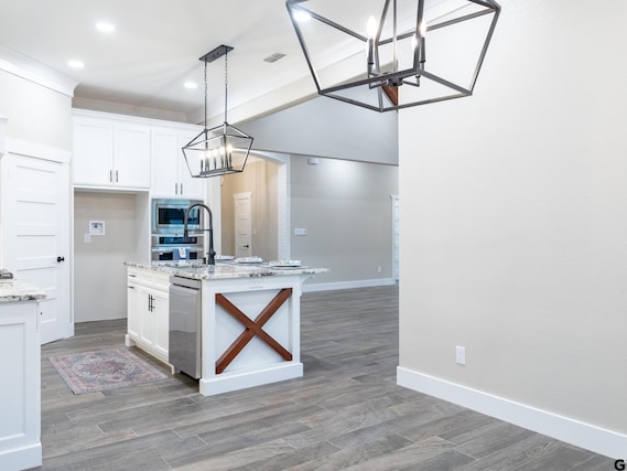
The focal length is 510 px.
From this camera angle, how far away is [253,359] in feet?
13.5

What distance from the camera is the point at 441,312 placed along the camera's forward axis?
3.65 meters

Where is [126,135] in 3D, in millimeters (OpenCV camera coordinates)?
(-2363, -1266, 6453)

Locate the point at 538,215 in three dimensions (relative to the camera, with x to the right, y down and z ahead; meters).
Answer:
(1.36, -0.12, 3.04)

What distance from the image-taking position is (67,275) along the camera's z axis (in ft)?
19.3

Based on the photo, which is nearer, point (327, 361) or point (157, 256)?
point (327, 361)

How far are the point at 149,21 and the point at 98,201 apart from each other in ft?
10.6

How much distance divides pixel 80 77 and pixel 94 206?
172 centimetres

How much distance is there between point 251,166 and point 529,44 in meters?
7.83

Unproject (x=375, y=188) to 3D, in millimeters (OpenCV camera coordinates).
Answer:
(1325, -1017, 10858)

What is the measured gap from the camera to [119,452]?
2.81 meters

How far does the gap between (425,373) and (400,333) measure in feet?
1.18

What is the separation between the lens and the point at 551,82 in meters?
2.97

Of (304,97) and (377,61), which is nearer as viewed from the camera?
(377,61)

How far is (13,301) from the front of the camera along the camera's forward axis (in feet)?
8.34

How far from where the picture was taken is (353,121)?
986cm

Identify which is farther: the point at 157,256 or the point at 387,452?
the point at 157,256

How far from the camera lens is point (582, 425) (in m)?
2.82

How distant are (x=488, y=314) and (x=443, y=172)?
1.04m

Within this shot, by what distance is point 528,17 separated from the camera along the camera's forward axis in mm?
3090

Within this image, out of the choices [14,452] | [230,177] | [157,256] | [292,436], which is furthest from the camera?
[230,177]

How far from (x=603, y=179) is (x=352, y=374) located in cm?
250

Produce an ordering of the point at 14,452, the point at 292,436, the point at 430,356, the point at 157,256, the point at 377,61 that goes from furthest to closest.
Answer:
the point at 157,256 > the point at 430,356 > the point at 292,436 > the point at 14,452 > the point at 377,61
